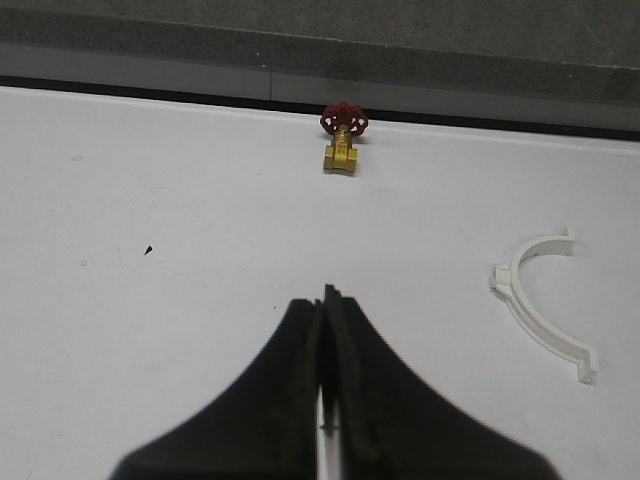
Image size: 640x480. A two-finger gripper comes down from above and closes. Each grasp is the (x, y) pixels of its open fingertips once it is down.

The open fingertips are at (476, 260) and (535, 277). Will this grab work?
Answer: Yes

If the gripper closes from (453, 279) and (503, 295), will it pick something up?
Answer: No

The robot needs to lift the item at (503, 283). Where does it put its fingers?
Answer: [[477, 277], [527, 288]]

